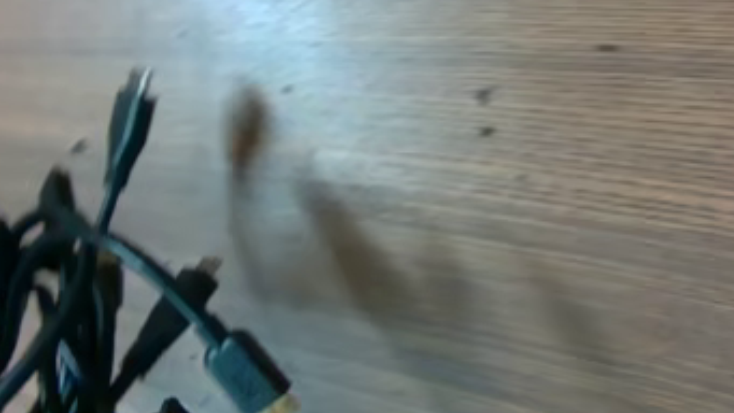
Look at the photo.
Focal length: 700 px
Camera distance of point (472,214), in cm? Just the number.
28
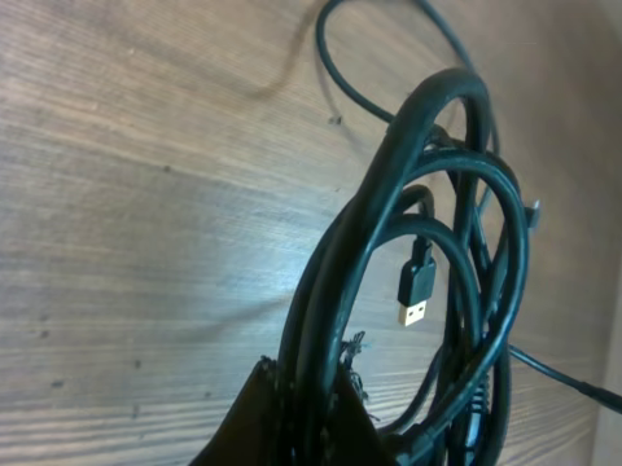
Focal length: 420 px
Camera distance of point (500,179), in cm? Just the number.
12
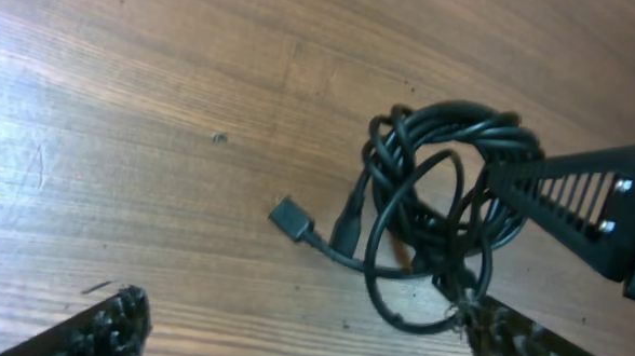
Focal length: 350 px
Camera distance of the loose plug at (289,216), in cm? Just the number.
27
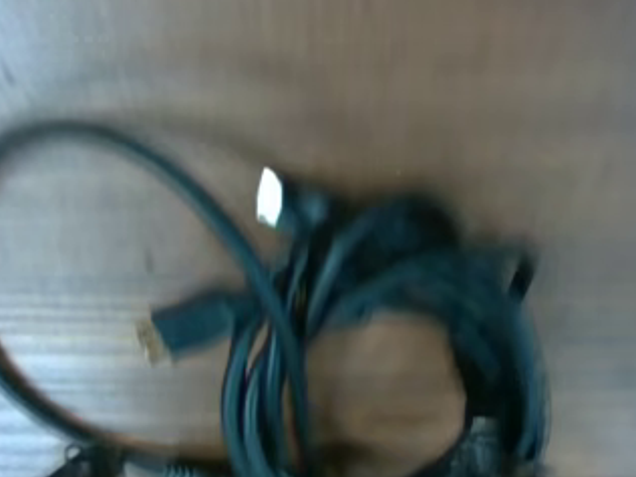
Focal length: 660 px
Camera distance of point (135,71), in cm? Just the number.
19
